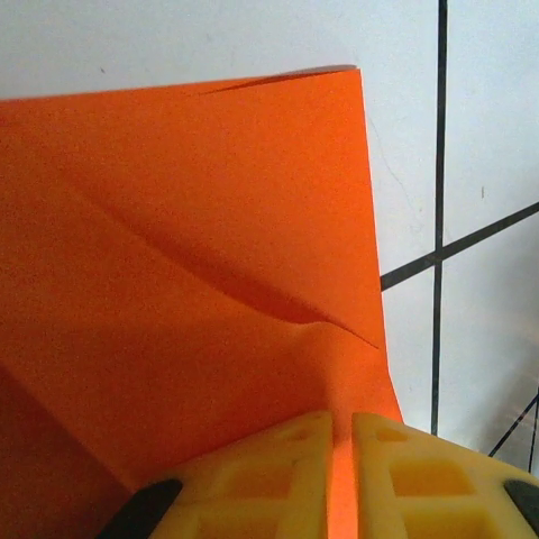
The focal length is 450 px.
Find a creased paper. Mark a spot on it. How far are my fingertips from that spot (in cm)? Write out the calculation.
Where the fingertips would meet: at (339, 433), depth ≈ 9.4 cm
Creased paper: at (200, 247), depth ≈ 6.6 cm
Forward = object depth - fingertip depth = 6.6 - 9.4 = -2.8 cm
Right of the fingertips ≈ -2.1 cm
Down from the fingertips ≈ -3.8 cm
Distance = sqrt(forward^2 + right^2 + down^2) = sqrt((-2.8)^2 + (-2.1)^2 + (-3.8)^2) = 5.2 cm
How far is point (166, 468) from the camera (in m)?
0.068
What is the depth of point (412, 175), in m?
0.105
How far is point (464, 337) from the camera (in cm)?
14.4
